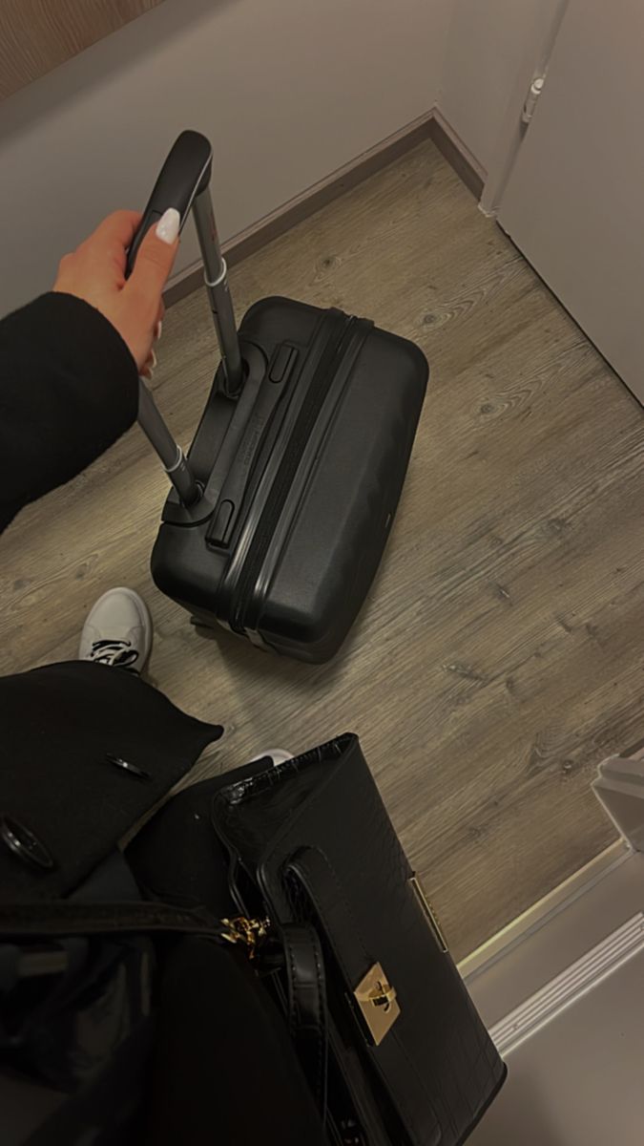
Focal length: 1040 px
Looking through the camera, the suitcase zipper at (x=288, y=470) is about 1.251 m away.
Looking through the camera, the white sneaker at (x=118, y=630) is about 1.516 m away.
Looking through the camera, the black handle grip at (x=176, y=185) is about 0.905 m away.
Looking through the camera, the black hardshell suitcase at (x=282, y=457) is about 1.250 m away.
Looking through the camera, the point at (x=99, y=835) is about 0.945 m away.
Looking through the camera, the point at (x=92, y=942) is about 0.761 m away.
